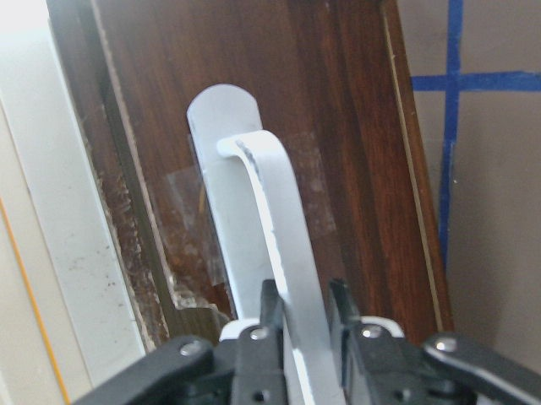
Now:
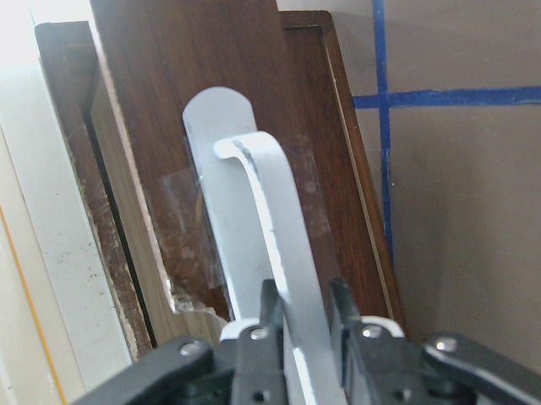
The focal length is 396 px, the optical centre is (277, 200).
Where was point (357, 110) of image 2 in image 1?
[417, 93]
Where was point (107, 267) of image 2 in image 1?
[128, 274]
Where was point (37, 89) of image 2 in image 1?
[45, 60]
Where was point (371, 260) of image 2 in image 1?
[422, 266]
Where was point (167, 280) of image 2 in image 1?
moved
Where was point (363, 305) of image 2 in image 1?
[412, 317]
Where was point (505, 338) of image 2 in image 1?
out of view
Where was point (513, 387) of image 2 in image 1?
on the gripper
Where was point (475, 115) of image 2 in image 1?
out of view
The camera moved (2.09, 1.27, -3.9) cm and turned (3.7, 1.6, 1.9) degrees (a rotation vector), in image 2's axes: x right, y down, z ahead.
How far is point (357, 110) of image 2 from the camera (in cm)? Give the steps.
In image 1: (417, 93)
Lens distortion: small
Corrected for the turn = (417, 93) rotated by (-3.7, -1.6, -1.9) degrees = (400, 117)
Disparity in x = 400 − 357 = 43 px
Pixels from centre = 400 − 277 = 123 px
Depth = (focal length × move right − pixels from centre × move ahead) ÷ disparity = (396 × 2.09 − 123 × (-3.9)) ÷ 43 = (827.64 − (-479.7)) ÷ 43 = 1307.34 ÷ 43 = 30.4 cm
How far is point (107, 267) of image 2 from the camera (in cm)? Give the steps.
In image 1: (128, 274)
Lens distortion: small
Corrected for the turn = (128, 274) rotated by (-3.7, -1.6, -1.9) degrees = (116, 307)
Disparity in y = 307 − 267 = 40 px
Pixels from centre = 307 − 200 = 107 px
Depth = (focal length × move down − pixels from centre × move ahead) ÷ disparity = (396 × 1.27 − 107 × (-3.9)) ÷ 40 = (502.92 − (-417.3)) ÷ 40 = 920.22 ÷ 40 = 23.0 cm
